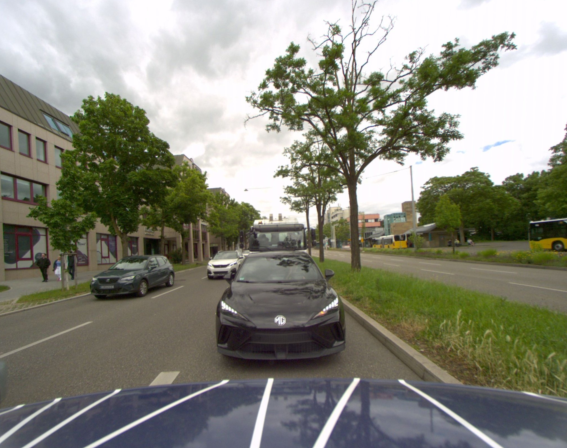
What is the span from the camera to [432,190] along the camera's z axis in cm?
4651

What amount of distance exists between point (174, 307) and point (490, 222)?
74.4 metres

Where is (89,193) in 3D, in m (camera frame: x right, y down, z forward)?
(-12.35, -1.88, 15.89)

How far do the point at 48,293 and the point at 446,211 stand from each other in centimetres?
2886

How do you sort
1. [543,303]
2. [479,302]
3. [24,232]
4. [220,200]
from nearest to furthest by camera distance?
[479,302]
[543,303]
[24,232]
[220,200]

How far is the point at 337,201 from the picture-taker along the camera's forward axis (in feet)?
65.9

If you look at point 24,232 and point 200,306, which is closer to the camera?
point 200,306

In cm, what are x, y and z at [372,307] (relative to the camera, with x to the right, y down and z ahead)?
(208, 199, 594)

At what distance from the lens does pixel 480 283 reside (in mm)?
10379

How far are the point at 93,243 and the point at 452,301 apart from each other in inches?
1049

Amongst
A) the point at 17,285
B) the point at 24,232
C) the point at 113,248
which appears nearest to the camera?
the point at 17,285

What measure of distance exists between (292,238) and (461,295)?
232 inches

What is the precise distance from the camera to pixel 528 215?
5573 cm

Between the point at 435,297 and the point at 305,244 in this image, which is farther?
the point at 305,244

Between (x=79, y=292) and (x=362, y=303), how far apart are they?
440 inches

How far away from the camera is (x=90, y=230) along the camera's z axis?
38.1 ft

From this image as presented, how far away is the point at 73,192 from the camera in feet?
36.5

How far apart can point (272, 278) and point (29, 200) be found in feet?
69.9

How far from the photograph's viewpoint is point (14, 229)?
52.9ft

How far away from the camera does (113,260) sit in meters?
25.0

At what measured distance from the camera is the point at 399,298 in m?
6.36

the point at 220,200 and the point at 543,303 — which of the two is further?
the point at 220,200

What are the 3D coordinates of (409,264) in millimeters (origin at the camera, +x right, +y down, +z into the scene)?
(10287, 3374, 21174)
